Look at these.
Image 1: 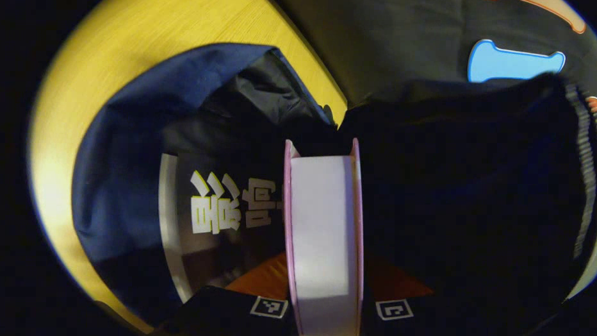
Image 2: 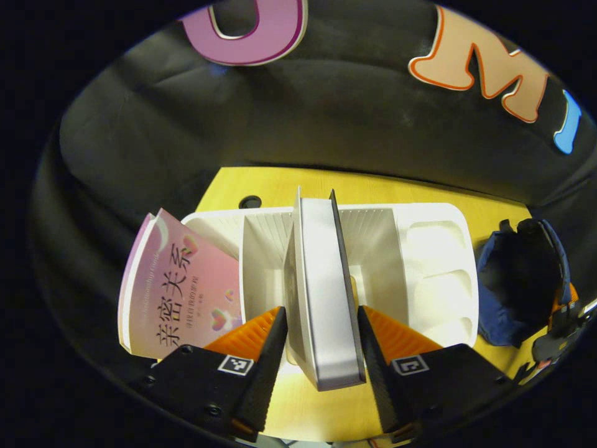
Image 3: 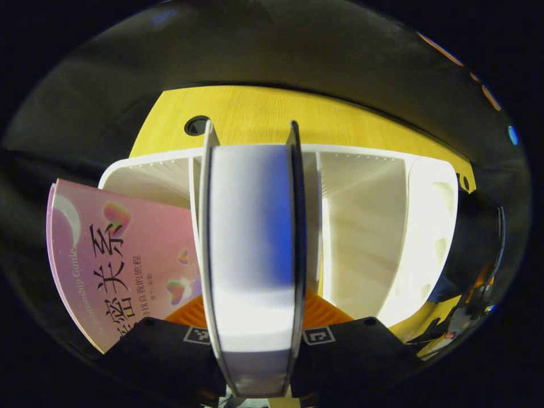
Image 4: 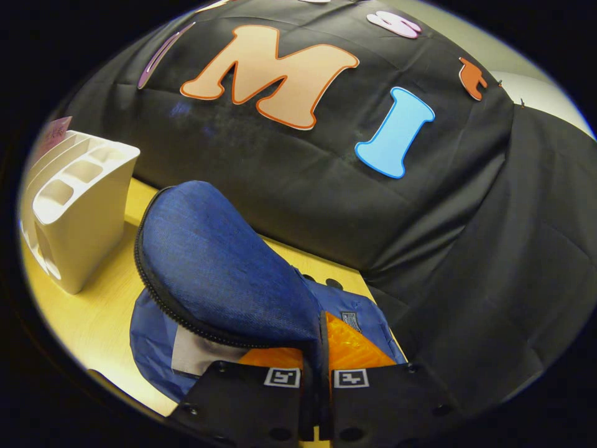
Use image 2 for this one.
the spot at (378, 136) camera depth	32.9 cm
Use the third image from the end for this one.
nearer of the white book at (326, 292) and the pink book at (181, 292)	the white book
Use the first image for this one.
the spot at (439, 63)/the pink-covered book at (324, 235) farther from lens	the spot at (439, 63)
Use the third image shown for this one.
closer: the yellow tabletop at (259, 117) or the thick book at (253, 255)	the thick book
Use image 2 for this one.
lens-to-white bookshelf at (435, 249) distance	18.6 cm
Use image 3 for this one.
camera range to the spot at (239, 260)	7.0 cm
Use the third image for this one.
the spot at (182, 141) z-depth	28.0 cm
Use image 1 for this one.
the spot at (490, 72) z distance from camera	23.9 cm
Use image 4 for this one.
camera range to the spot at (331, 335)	10.2 cm
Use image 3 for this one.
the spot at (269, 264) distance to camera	7.1 cm
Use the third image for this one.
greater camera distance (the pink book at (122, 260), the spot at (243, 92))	the spot at (243, 92)
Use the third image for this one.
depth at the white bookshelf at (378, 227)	17.1 cm
